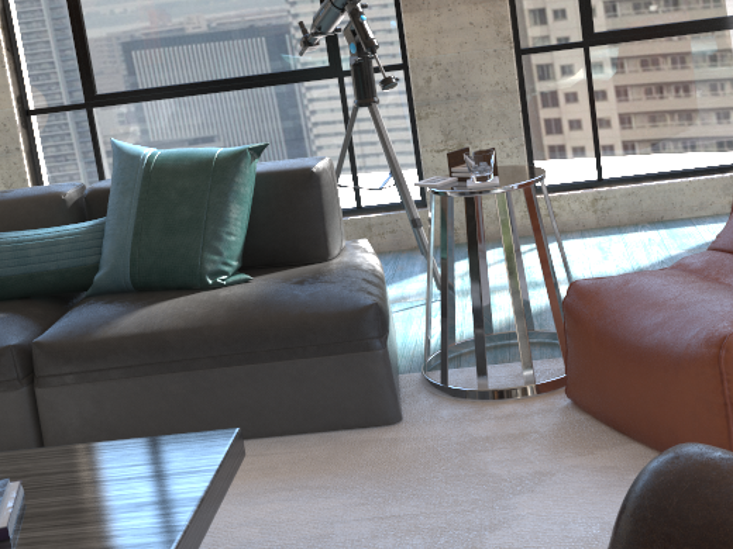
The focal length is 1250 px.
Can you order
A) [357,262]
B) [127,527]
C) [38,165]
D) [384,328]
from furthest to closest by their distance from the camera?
[38,165] > [357,262] > [384,328] > [127,527]

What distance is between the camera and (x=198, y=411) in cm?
361

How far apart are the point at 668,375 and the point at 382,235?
2729 mm

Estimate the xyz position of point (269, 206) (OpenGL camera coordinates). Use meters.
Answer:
(-0.31, 0.22, -4.00)

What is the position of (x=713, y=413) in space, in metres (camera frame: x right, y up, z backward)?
(0.81, -0.32, -2.89)

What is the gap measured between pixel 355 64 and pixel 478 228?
1126mm

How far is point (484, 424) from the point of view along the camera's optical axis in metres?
3.47

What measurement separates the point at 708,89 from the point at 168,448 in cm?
343

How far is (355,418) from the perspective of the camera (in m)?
3.56

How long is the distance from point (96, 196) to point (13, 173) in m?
1.75

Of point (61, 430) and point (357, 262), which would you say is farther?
point (357, 262)

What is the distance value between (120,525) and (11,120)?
3623mm

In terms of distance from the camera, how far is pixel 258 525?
3.04 meters

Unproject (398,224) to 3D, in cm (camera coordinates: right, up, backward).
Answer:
(14, 22, -559)

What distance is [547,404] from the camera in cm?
354

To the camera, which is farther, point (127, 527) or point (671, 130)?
point (671, 130)

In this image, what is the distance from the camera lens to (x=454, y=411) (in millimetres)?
3591

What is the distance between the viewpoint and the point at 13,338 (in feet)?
12.2

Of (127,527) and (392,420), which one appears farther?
(392,420)

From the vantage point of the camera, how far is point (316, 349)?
3534 millimetres

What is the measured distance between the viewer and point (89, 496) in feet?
8.46

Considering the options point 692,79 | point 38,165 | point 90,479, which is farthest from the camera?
point 38,165

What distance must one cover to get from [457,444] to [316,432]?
1.47 feet
